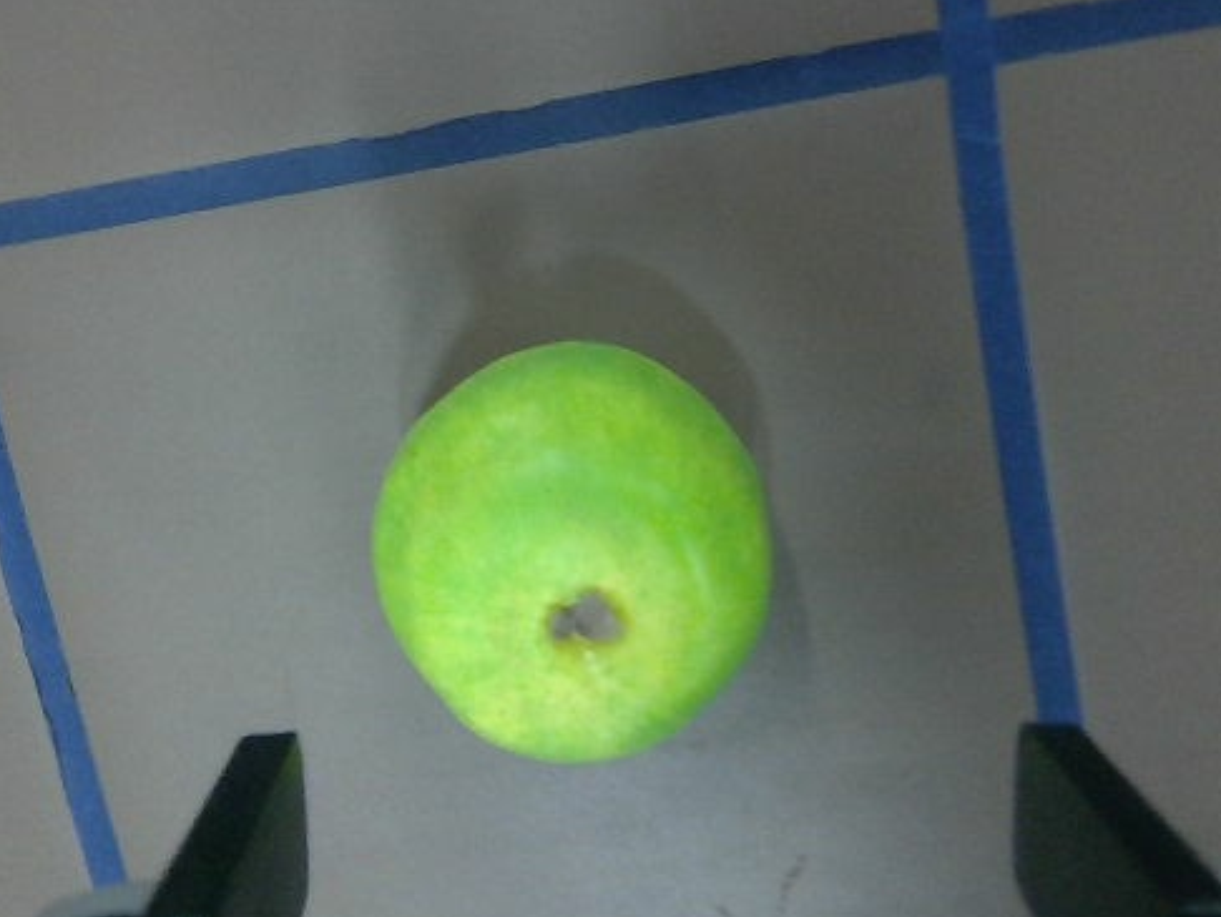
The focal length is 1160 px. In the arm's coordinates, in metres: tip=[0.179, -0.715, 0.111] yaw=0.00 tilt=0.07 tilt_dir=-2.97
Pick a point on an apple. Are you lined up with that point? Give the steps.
Apple: pixel (574, 551)
Where the gripper would land: (652, 626)
Error right in the image ≈ -0.013 m
Error up in the image ≈ 0.014 m
Image right, in the arm's axes = (cos(yaw), sin(yaw)) = (cos(0.00), sin(0.00)) = (1.000, 0.000)
Image up, in the arm's axes = (-sin(yaw), cos(yaw)) = (0.000, 1.000)
Move = error right × image right + error up × image up = -0.013 × (1.000, 0.000) + 0.014 × (0.000, 1.000) = (-0.013, 0.014) m
Target = tip + move = (0.179, -0.715) + (-0.013, 0.014) = (0.166, -0.701) m
Distance to move = √((-0.013)² + 0.014²) = 0.019 m
Lined up (within 0.02 m)? 0.019 < 0.02, so yes
